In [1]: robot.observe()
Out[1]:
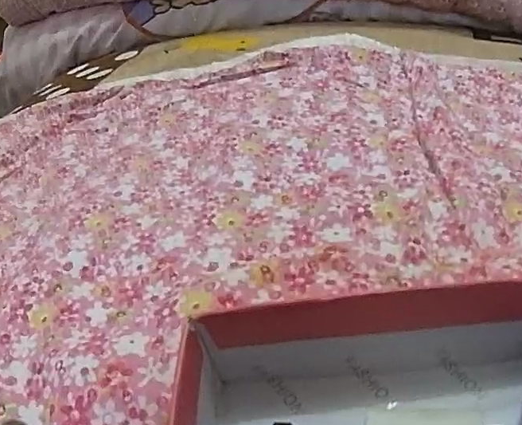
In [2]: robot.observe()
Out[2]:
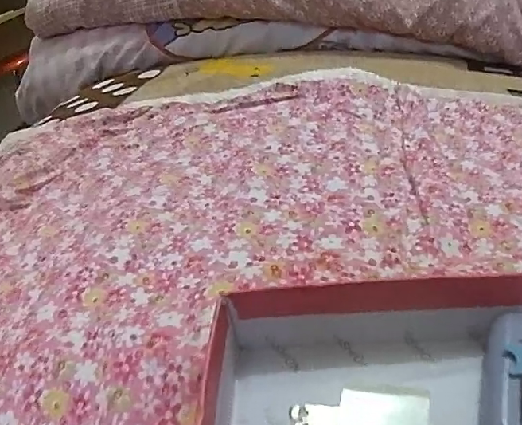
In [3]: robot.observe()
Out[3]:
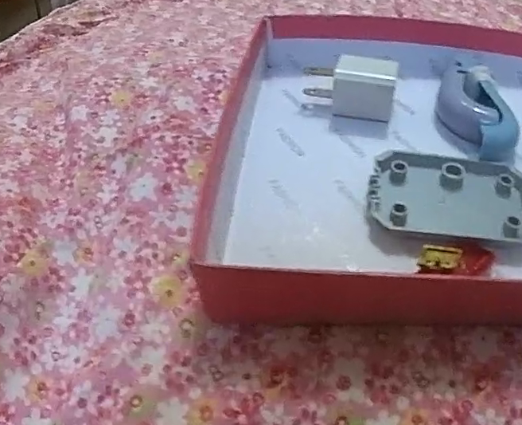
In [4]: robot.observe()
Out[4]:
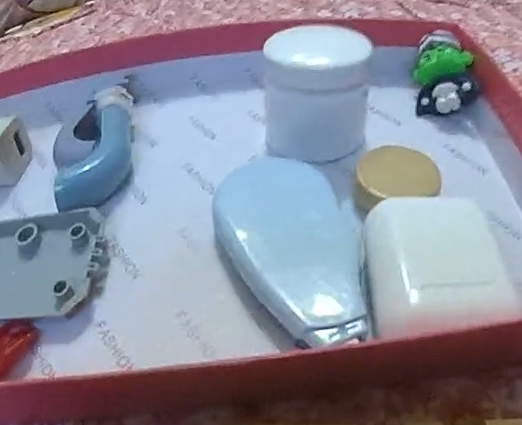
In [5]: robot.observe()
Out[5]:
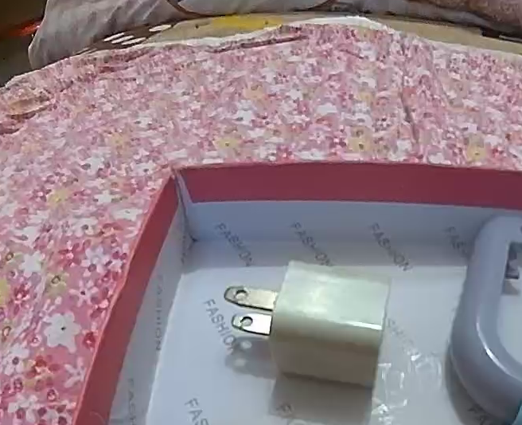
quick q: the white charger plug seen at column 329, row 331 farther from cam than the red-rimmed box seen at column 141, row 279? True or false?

false

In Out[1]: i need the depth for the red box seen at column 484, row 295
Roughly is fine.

The picture puts the red box seen at column 484, row 295 at a depth of 12 cm.

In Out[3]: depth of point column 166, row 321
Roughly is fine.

Point column 166, row 321 has a depth from the camera of 17 cm.

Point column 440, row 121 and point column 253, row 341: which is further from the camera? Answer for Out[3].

Of the pair point column 440, row 121 and point column 253, row 341, the one farther out is point column 440, row 121.

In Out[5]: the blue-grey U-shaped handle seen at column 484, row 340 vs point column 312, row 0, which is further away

Between the blue-grey U-shaped handle seen at column 484, row 340 and point column 312, row 0, the more distant from the lens is point column 312, row 0.

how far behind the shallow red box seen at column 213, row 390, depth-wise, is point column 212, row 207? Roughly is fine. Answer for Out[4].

Subtracting the depth of the shallow red box seen at column 213, row 390 from that of point column 212, row 207 gives 7 cm.

